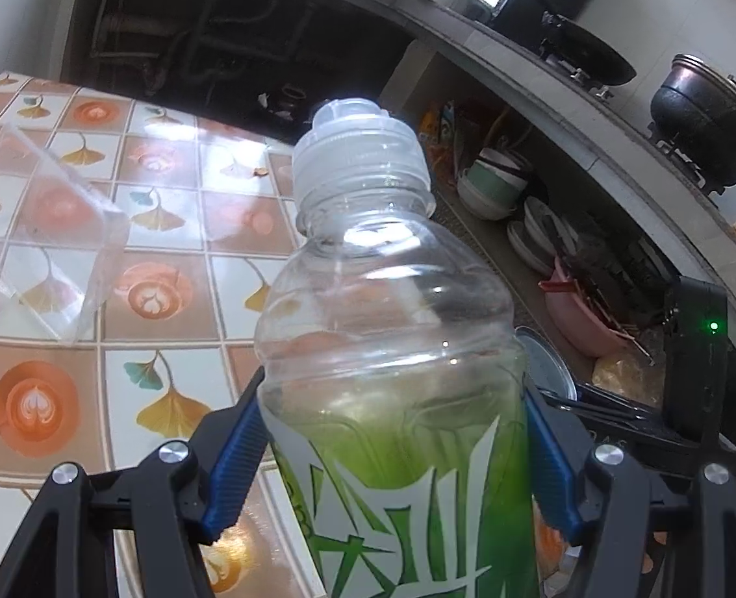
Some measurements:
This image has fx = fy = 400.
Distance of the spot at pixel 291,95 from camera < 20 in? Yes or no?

no

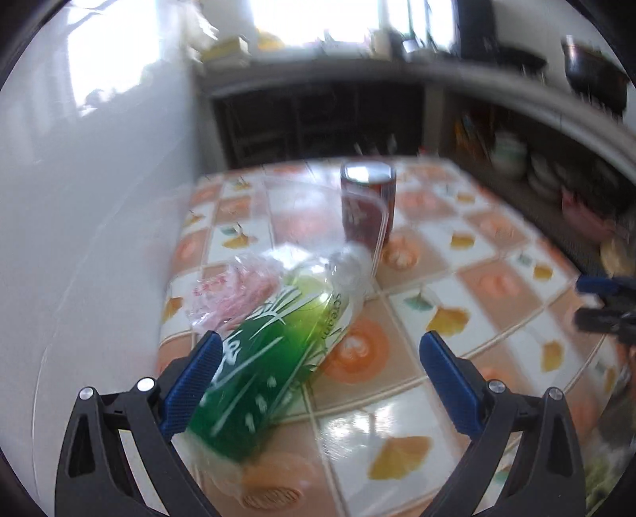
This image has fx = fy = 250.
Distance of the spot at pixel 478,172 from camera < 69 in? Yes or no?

yes

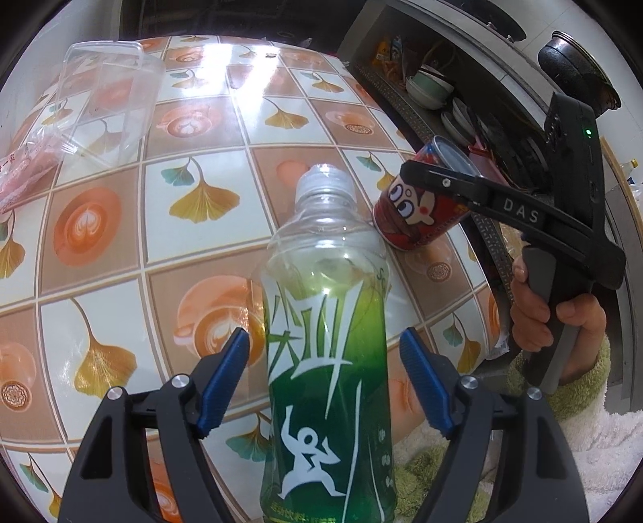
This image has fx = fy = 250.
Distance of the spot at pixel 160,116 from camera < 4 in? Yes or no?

no

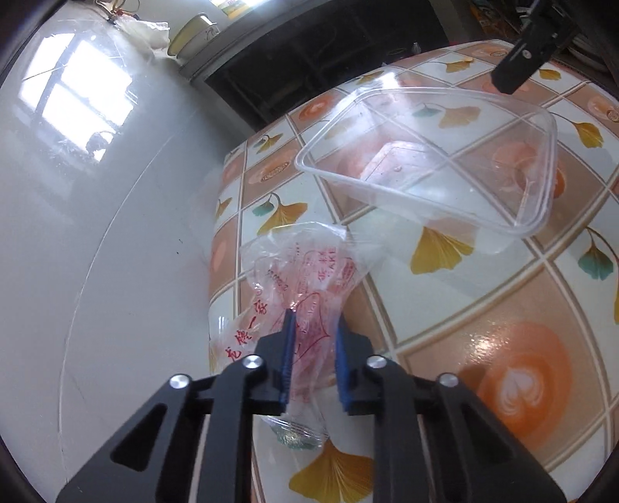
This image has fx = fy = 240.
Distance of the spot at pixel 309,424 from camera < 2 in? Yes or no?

no

